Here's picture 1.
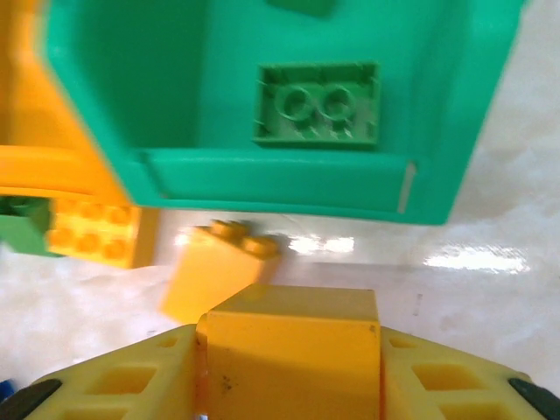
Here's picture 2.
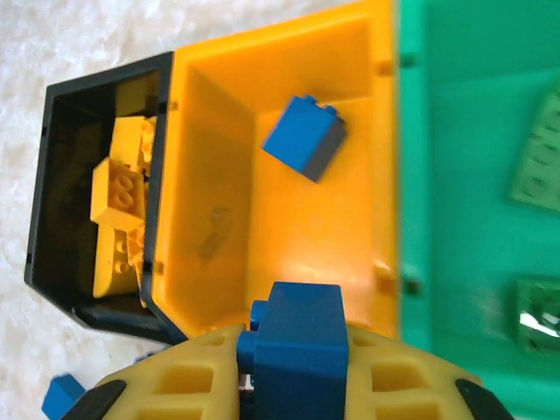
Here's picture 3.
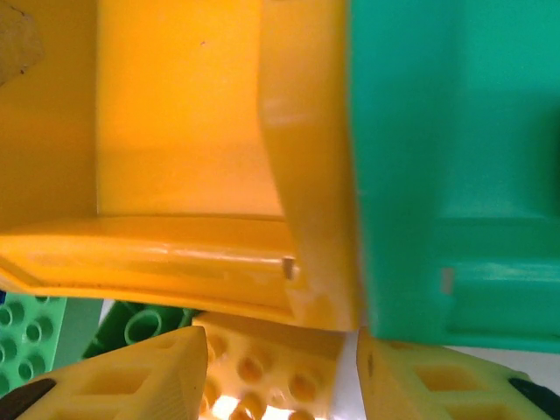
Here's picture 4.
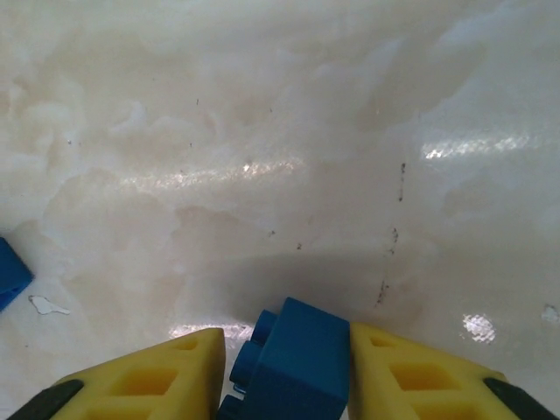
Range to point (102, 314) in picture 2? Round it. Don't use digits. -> twenty-five centimetres
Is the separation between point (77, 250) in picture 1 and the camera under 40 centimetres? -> yes
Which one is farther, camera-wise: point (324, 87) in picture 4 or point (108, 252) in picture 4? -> point (108, 252) in picture 4
